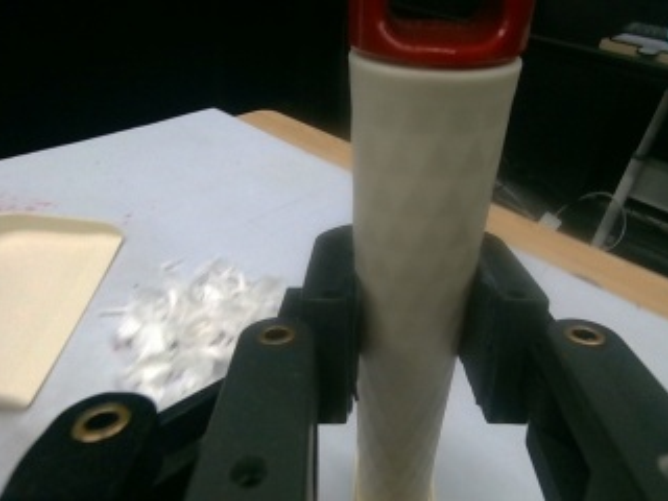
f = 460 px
- Report the point-to-point distance between the point at (581, 211) and the point at (575, 184). Use centimeters. No need to be exact. Number only.
= 11
- Which is further into the scene, the point at (368, 203) or the point at (228, 174)?
= point at (228, 174)
- How far do you reckon the point at (228, 174) is from the point at (324, 145) in centimeters? No need to be exact. Number only.
= 17
- Is the point at (575, 184) nearer the camera than the point at (324, 145) is?
= no
